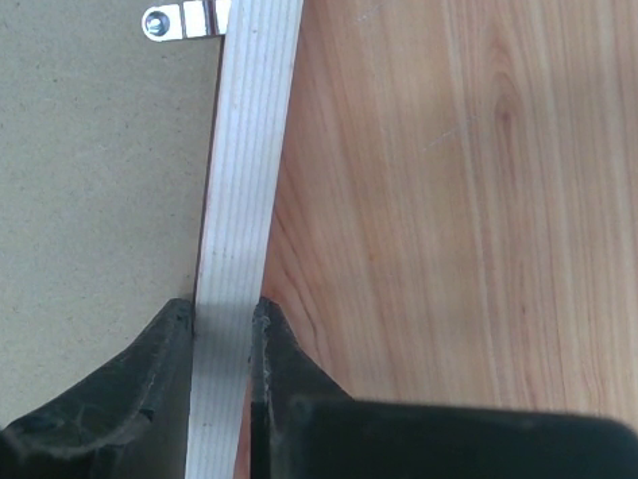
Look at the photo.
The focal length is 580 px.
**Question:** please estimate depth for the surface at <544, 166>
Give it in metres.
**Answer:** 0.155m

**Question:** please estimate depth for the surface at <331, 216>
Give it in metres.
**Answer:** 0.153m

**Question:** please estimate depth for the surface at <534, 309>
Give it in metres.
**Answer:** 0.166m

**Question:** please estimate depth for the surface at <6, 421>
Give it in metres.
**Answer:** 0.161m

**Question:** please estimate depth for the surface at <269, 336>
Give it in metres.
**Answer:** 0.116m

